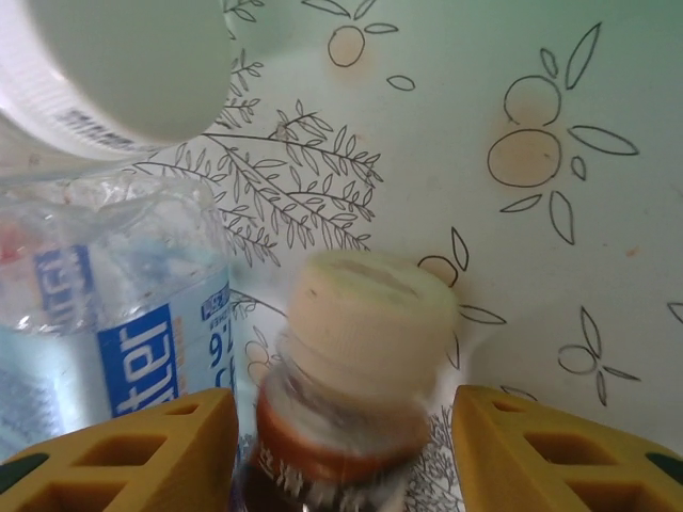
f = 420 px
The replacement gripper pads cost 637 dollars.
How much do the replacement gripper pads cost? 637 dollars
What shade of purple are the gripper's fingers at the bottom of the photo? They're not purple; they're yellow-orange
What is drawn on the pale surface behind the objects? It has line-drawn leafy branches and round fruit-like shapes with leaves.
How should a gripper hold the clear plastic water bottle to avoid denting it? Gently, with light pressure
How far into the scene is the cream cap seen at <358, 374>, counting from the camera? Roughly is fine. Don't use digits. eight centimetres
